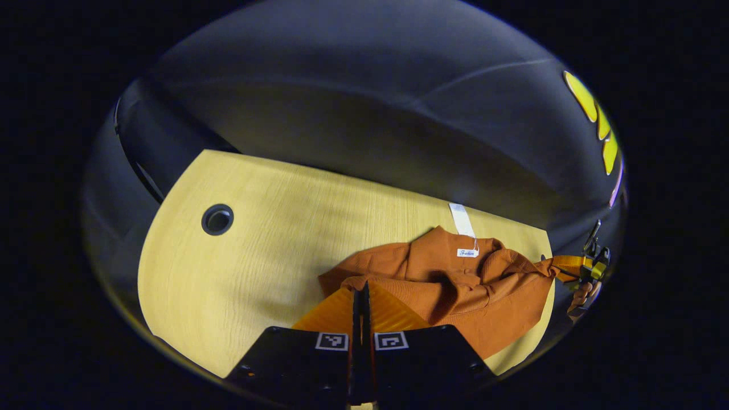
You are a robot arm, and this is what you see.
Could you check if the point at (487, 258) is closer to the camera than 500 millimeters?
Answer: Yes.
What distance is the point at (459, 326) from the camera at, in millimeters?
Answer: 174 millimeters.
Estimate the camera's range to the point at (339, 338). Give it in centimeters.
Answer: 6.0 centimeters.
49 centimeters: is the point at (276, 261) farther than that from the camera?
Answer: No.
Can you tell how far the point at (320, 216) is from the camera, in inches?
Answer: 9.8 inches.
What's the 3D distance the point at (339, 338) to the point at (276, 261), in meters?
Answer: 0.175 meters.
